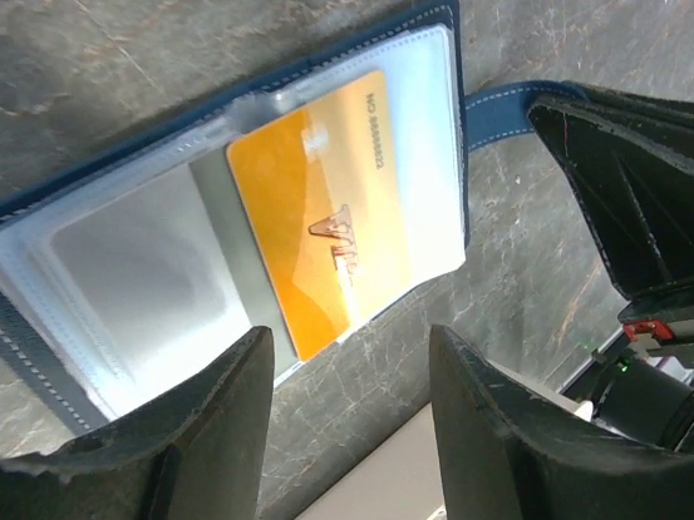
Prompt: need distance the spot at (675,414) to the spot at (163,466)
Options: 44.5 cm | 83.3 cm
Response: 44.5 cm

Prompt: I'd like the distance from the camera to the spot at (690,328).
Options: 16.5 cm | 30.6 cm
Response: 16.5 cm

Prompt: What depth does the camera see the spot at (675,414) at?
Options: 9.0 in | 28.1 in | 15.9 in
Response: 15.9 in

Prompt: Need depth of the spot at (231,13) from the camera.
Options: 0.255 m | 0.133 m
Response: 0.133 m

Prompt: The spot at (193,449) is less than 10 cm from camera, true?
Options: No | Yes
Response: Yes

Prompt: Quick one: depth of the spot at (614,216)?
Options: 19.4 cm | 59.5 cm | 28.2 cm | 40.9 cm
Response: 19.4 cm

